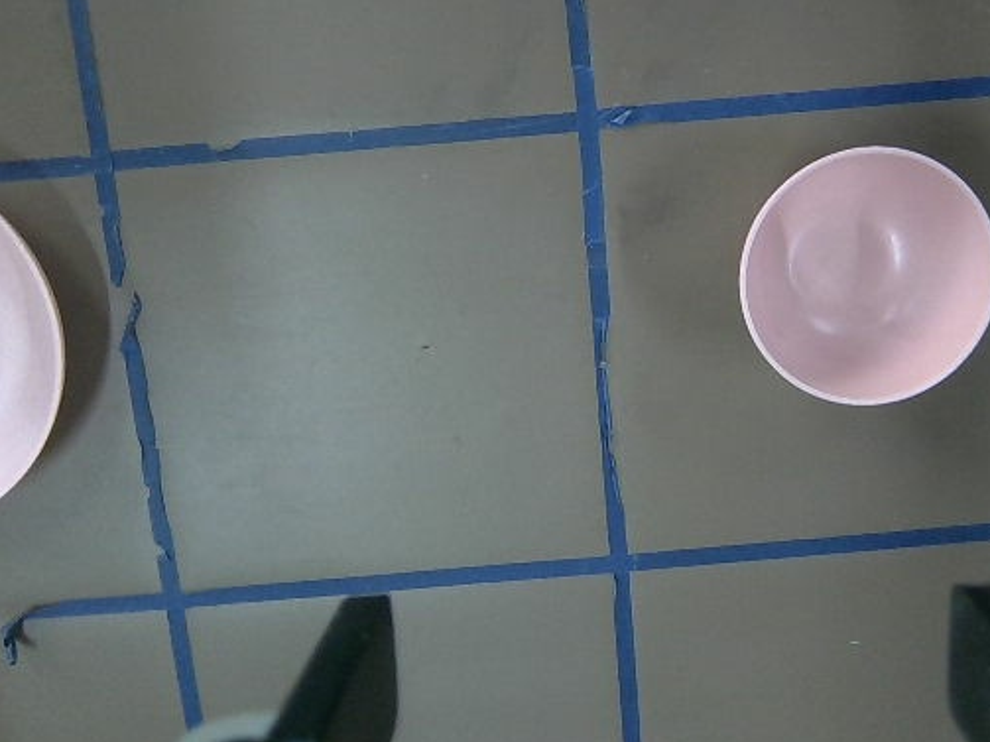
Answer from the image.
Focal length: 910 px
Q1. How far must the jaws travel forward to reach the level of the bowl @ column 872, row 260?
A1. Around 312 mm forward.

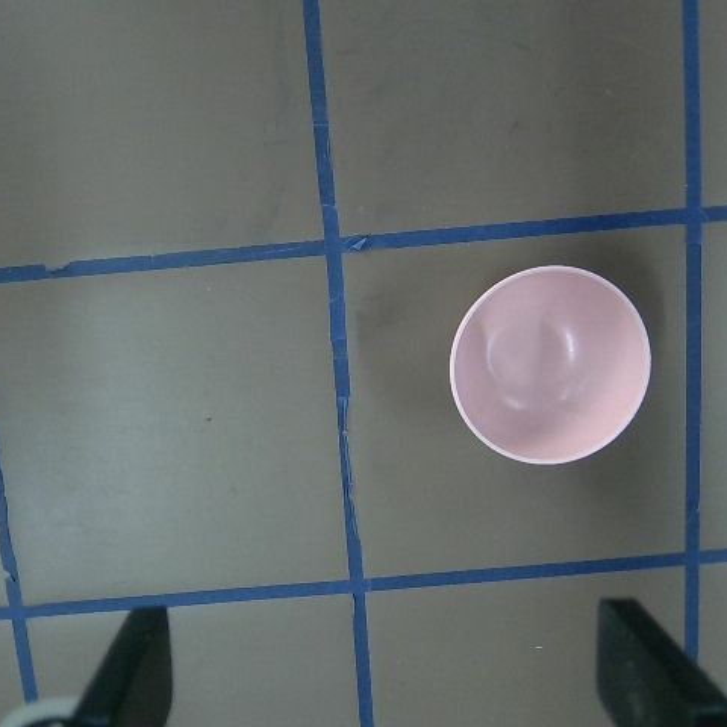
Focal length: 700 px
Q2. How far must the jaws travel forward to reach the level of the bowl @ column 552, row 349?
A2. Around 312 mm forward.

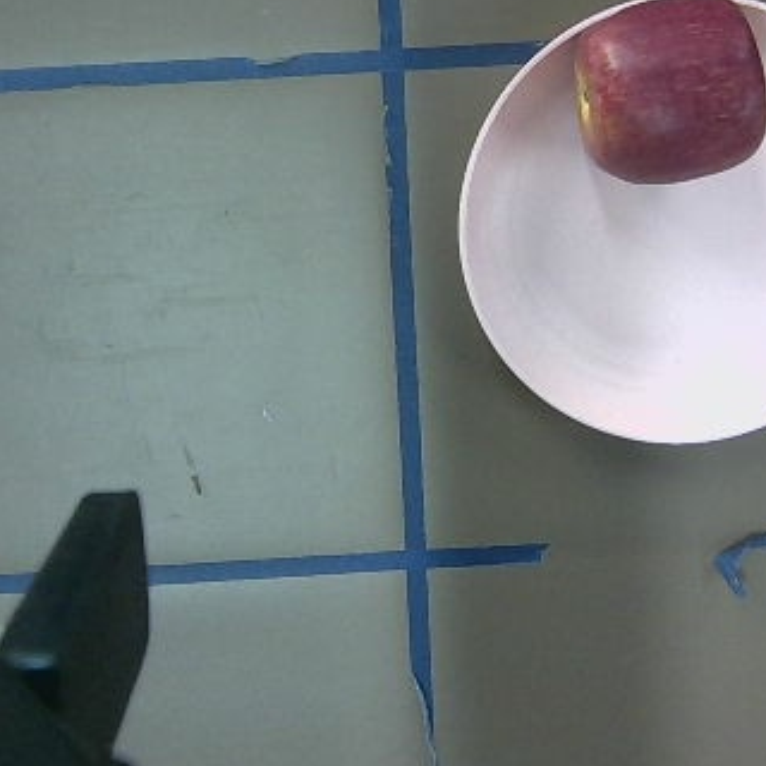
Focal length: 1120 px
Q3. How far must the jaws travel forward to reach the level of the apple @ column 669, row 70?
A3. Around 284 mm forward.

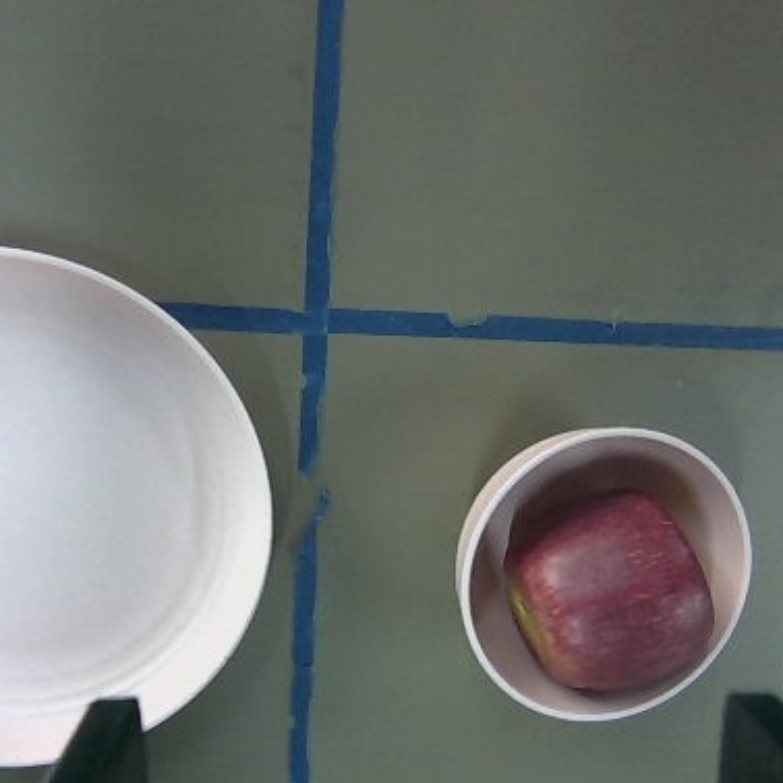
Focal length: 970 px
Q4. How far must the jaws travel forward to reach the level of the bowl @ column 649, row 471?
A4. Around 248 mm forward.

